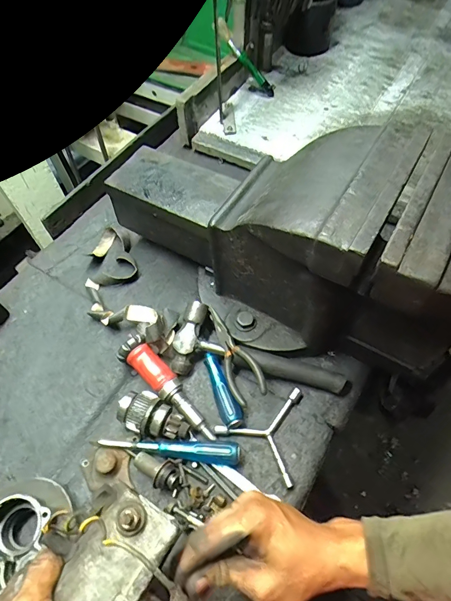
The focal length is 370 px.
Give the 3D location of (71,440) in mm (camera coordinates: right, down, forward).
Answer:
(-208, 190, 504)

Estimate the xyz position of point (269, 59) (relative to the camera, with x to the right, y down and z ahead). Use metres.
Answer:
(0.108, -0.593, 0.914)

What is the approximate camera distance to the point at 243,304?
1.856 ft

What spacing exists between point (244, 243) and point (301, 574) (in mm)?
326

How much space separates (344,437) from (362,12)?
4.442 ft

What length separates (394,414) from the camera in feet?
4.435

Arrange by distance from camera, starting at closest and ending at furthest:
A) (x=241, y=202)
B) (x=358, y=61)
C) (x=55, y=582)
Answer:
(x=55, y=582) < (x=241, y=202) < (x=358, y=61)

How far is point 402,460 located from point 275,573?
3.892 ft

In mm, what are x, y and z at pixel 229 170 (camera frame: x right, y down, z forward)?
(10, -283, 807)

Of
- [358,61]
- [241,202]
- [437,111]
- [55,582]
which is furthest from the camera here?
[358,61]

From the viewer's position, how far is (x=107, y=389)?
54.1cm

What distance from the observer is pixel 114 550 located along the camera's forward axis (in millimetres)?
280

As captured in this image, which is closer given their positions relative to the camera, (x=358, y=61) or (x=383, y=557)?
(x=383, y=557)

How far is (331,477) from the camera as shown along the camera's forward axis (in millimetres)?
1252

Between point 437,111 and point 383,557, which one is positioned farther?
point 437,111

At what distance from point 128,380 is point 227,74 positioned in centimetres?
72.2

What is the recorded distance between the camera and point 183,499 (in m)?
0.467

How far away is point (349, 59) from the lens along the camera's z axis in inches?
37.81

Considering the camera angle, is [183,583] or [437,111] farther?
[437,111]

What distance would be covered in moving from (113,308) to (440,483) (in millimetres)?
1216

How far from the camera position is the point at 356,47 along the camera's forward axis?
0.995 metres

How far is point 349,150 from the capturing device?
406 mm

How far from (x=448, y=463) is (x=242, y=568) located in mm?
1237
